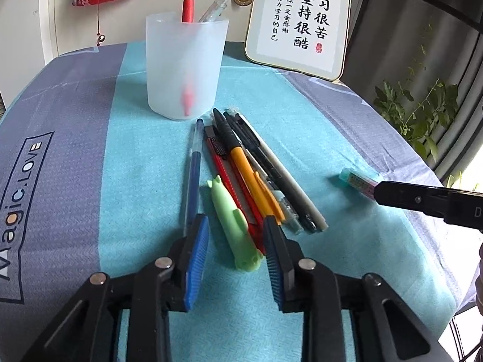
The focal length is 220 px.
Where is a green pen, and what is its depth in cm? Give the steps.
Pixel: (232, 221)
Endpoints: (223, 229), (245, 218)
Span in pixels = √((245 - 223)² + (229 - 218)²) = 25 px
Physical span ≈ 1.5 cm
Depth = focal length × physical span / span in pixels = 220 × 1.5 / 25 = 13.2 cm
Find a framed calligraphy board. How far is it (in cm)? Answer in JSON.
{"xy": [301, 20], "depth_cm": 33.4}
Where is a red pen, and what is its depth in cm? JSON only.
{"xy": [187, 7], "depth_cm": 18.0}
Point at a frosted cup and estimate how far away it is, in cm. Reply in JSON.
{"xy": [185, 65], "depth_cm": 17.0}
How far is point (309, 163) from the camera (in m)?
0.197
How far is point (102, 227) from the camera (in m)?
0.116
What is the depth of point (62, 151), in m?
0.150
